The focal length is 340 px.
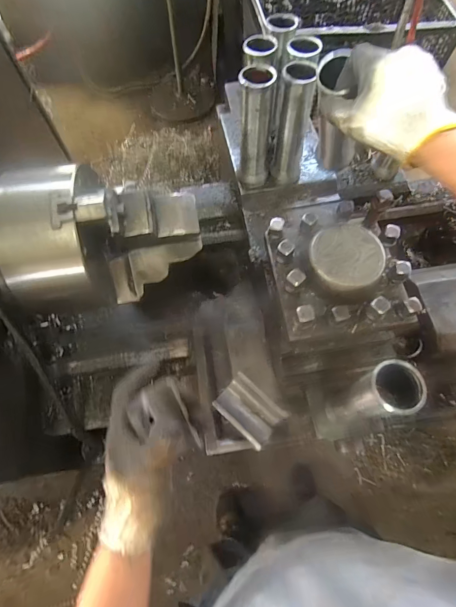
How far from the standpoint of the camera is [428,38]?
1297mm

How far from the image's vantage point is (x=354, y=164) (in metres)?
0.687

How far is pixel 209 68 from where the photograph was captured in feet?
6.432

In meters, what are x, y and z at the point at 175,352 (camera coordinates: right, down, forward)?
(-0.090, 0.082, 0.584)

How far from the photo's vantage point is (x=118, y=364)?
1.880ft

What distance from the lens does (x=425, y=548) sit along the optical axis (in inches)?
46.25

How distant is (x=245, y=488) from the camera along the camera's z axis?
1225 millimetres

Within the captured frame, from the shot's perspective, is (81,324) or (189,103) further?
(189,103)

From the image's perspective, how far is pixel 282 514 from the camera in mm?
1168

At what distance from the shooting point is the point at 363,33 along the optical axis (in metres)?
1.212

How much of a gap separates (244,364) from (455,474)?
45.62 inches

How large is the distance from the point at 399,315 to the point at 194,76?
2.143 metres

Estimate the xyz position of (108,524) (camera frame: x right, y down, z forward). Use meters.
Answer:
(-0.106, 0.196, 0.315)

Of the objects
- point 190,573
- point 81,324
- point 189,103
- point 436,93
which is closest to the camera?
point 436,93

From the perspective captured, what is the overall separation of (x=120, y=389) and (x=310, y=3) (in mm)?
2099

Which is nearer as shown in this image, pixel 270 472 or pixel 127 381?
pixel 127 381

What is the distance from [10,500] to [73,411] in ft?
2.957

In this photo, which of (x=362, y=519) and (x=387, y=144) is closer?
(x=387, y=144)

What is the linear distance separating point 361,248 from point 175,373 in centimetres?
41.3

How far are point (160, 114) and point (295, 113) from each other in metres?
1.729

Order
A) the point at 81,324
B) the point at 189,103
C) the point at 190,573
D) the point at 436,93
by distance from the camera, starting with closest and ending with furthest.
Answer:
the point at 436,93 → the point at 81,324 → the point at 190,573 → the point at 189,103

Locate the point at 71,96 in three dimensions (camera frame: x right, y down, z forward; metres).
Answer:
(-0.944, -1.257, 1.979)

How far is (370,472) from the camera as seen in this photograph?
4.179ft
